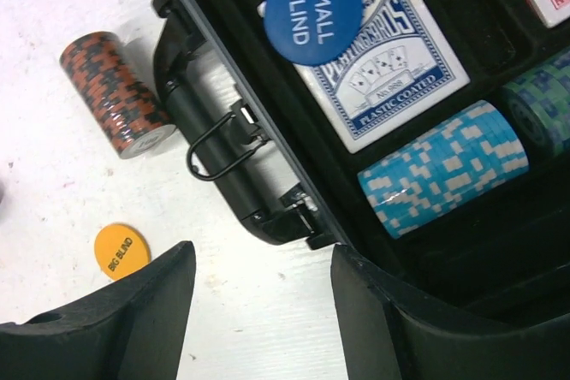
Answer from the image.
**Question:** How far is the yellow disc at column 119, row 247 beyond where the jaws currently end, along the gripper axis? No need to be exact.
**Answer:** Around 75 millimetres.

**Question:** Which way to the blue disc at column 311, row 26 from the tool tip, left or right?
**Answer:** Right.

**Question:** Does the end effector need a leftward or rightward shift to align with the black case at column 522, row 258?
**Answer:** Right.

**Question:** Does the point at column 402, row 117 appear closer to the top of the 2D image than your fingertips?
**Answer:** Yes.

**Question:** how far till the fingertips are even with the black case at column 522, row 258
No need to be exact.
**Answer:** Around 19 millimetres.

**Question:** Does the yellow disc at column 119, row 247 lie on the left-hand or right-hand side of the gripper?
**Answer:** Left.

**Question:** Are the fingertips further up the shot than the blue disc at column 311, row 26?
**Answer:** No.

